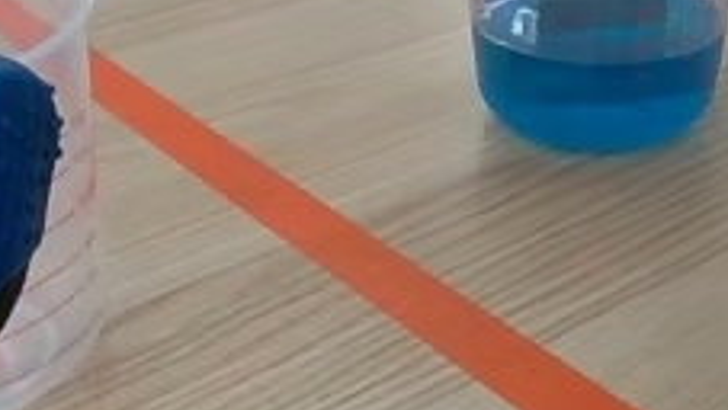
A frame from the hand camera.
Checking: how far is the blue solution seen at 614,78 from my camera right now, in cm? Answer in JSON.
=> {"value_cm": 37.0}
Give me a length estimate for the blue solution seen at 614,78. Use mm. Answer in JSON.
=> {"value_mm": 73}
